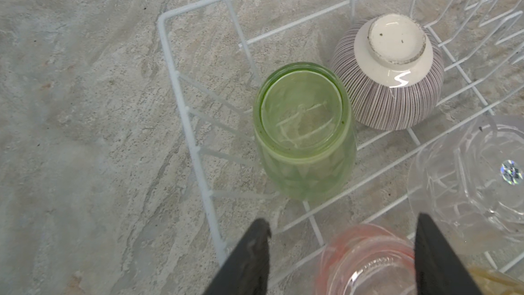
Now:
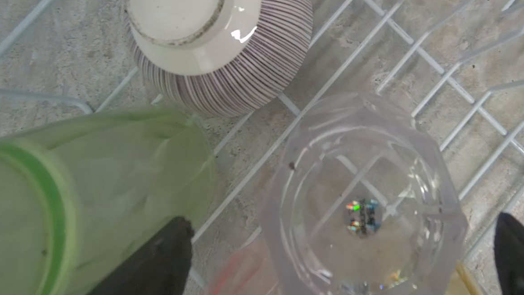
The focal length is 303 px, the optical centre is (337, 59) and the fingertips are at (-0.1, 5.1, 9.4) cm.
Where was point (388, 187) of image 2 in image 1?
out of view
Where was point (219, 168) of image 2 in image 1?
[350, 165]
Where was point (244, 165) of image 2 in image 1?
[361, 173]
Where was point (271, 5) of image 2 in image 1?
[435, 67]
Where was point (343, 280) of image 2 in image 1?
[500, 201]
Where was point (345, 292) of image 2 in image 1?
[500, 208]
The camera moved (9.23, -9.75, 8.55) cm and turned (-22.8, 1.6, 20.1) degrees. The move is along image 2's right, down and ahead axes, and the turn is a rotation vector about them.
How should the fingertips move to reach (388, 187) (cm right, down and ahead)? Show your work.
In image 1: out of view, so can't triangulate
Depth by eye: about 10.2 cm
Right of the camera: about 1.7 cm
Down from the camera: about 4.0 cm
From the fingertips = (right, down, depth) - fingertips = (1.7, 4.0, 10.2) - (-0.1, 5.1, 9.4) = (1.8, -1.1, 0.8) cm
Between the fingers? maybe
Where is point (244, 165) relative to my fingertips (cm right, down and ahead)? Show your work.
In image 1: (361, 173)
Lens distortion: small
Corrected for the turn = (361, 173) rotated by (22.8, -1.6, -20.1) degrees = (366, 37)
Parallax in y = 37 - 165 = -128 px
Pixels from centre = 37 - 59 = -22 px
Depth = (focal length * move down - pixels from centre * move ahead) / parallax = (303 * (-9.75) - (-22) * 8.55) / (-128) = (-2954.25 - (-188.1)) / (-128) = -2766.15 / (-128) = 21.6 cm
Right of the camera: about -6.6 cm
Down from the camera: about 7.1 cm
From the fingertips = (right, down, depth) - fingertips = (-6.6, 7.1, 21.6) - (-0.1, 5.1, 9.4) = (-6.5, 2.0, 12.2) cm
Between the fingers? no
